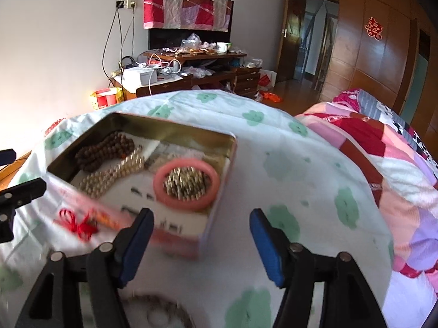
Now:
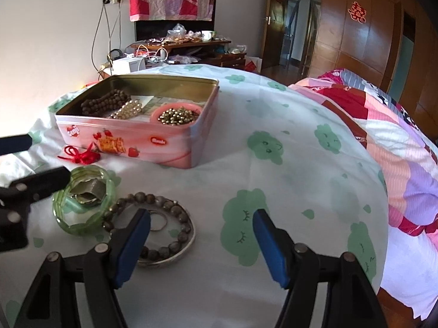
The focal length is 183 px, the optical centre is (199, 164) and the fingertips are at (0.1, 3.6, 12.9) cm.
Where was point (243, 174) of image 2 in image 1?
[251, 268]
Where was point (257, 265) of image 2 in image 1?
out of view
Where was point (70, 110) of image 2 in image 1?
[62, 163]
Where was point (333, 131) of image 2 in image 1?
[354, 196]
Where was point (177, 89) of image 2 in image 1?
[186, 137]
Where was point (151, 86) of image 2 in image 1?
[158, 128]
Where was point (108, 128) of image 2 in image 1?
[104, 208]
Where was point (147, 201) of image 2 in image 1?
[149, 300]
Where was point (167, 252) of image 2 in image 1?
out of view
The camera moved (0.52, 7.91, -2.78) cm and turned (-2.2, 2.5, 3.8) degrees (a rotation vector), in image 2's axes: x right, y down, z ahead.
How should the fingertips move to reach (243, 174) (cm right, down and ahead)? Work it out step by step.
Same point in image 1: (251, 268)
Lens distortion: too large to triangulate
Depth by eye ≈ 17.7 cm
Right of the camera = (x - centre x) * depth / focal length = (243 - 199) * 17.7 / 183 = 4.3 cm
Down from the camera = (y - centre y) * depth / focal length = (174 - 164) * 17.7 / 183 = 1.0 cm
Offset = (right, down, depth) - fingertips = (4.3, 1.0, 17.7) - (0.1, 3.6, 12.9) = (4.2, -2.6, 4.8) cm
Would the fingertips close on that exact spot? no
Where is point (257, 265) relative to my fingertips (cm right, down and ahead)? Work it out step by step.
Same point in image 1: out of view, so can't triangulate
Depth by eye ≈ 11.1 cm
Right of the camera ≈ 4.1 cm
Down from the camera ≈ 7.2 cm
Offset = (right, down, depth) - fingertips = (4.1, 7.2, 11.1) - (0.1, 3.6, 12.9) = (4.0, 3.6, -1.8) cm
Would the fingertips close on that exact spot? no
